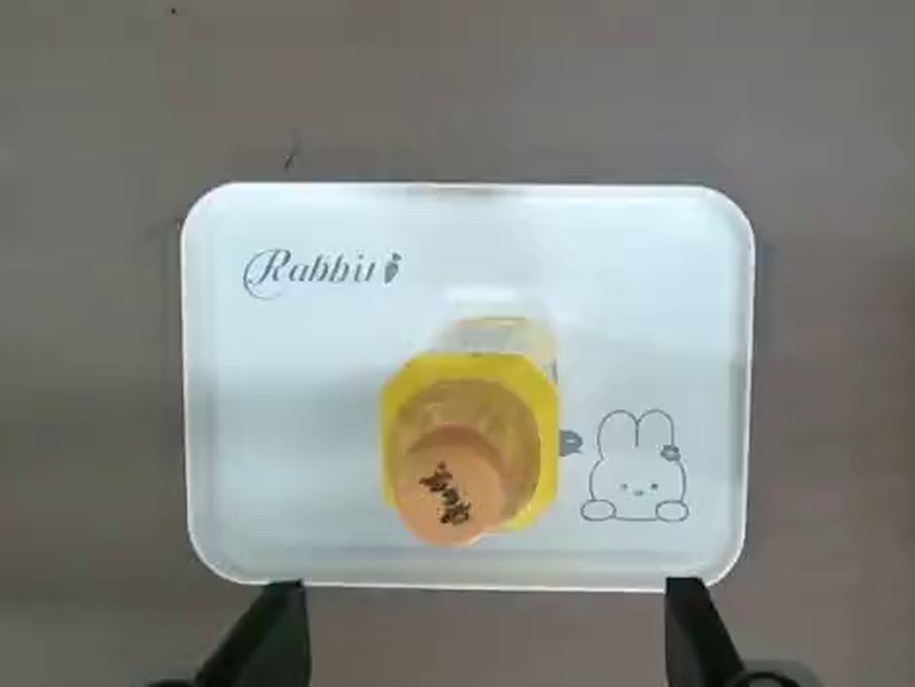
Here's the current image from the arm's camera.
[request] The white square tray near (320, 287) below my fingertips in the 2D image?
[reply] No.
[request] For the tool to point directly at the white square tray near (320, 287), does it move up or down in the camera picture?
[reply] To aim directly at the white square tray, the end effector must shift, in its own camera frame, up.
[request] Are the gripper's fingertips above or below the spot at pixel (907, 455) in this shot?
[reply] The gripper's fingertips appear below the spot at pixel (907, 455) in the shot.
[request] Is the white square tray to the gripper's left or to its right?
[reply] The white square tray lies to the gripper's left.
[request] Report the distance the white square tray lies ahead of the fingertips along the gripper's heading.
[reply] To be level with the white square tray, the gripper must still advance 26.4cm.
